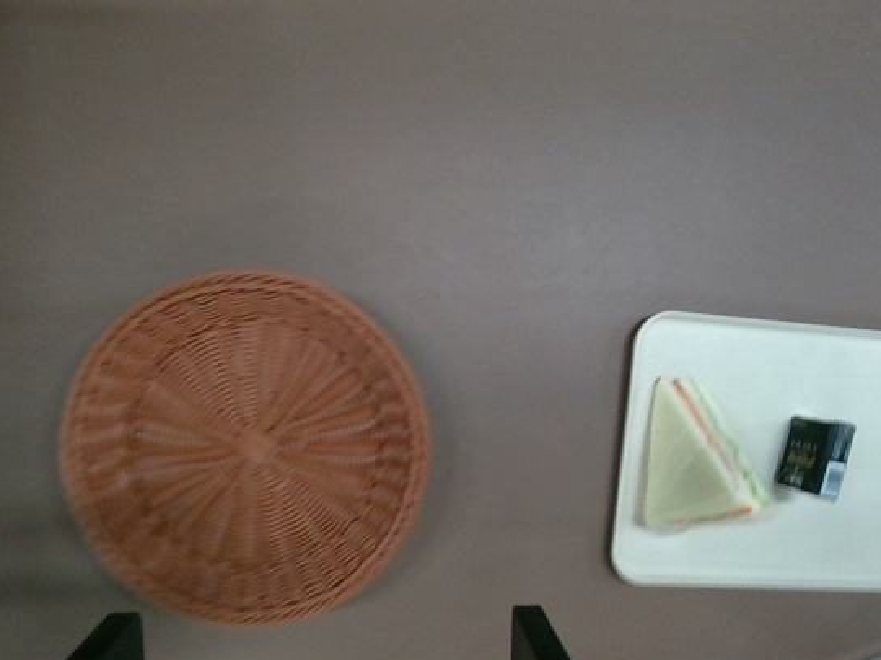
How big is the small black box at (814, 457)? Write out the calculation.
True size ≈ 6.9 cm
Edge pixels: (805, 491), (825, 420)
Apparent size = √((825 − 805)² + (491 − 420)²) = 74 px
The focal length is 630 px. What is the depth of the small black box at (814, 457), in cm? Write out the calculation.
Depth = focal length × true size ÷ apparent size = 630 × 6.9 ÷ 74 = 58.7 cm
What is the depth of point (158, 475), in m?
0.546
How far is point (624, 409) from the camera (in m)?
0.609
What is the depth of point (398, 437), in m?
0.547
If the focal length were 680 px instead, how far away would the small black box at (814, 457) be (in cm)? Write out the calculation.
Depth = focal length × true size ÷ apparent size = 680 × 6.9 ÷ 74 = 63.4 cm
